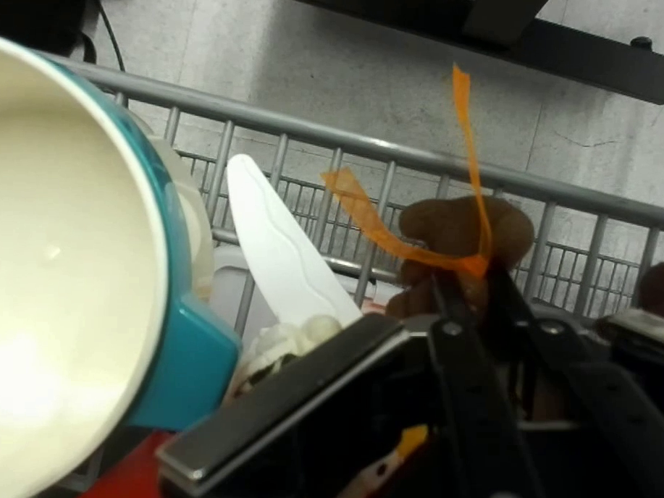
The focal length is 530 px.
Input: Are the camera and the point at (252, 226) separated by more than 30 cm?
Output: no
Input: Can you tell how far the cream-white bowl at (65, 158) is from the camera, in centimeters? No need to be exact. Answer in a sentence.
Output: The distance from the camera to the cream-white bowl at (65, 158) is 20 cm.
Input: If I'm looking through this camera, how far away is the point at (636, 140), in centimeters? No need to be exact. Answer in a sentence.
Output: The point at (636, 140) is at a depth of 88 cm.
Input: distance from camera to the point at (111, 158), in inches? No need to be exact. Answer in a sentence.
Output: The range from the camera to the point at (111, 158) is 8 in.
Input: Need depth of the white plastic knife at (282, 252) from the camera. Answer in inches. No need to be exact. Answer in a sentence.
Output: The white plastic knife at (282, 252) has a depth from the camera of 8 in.
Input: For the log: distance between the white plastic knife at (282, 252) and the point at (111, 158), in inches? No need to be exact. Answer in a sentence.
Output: The distance separating the white plastic knife at (282, 252) and the point at (111, 158) is roughly 3 in.
